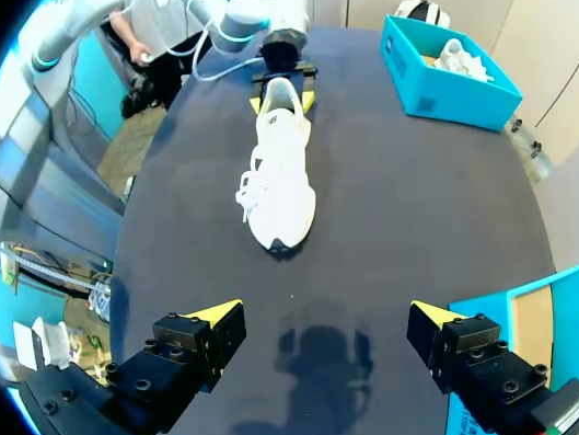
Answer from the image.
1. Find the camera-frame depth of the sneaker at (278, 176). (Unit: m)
~0.315 metres
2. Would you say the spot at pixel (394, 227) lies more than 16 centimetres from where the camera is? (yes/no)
Yes
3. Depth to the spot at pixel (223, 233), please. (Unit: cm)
~38.1 centimetres
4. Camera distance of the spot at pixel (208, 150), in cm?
~46.4 centimetres
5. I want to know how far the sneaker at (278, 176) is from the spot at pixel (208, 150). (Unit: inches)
~9.4 inches
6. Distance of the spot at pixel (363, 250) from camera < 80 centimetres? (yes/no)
Yes
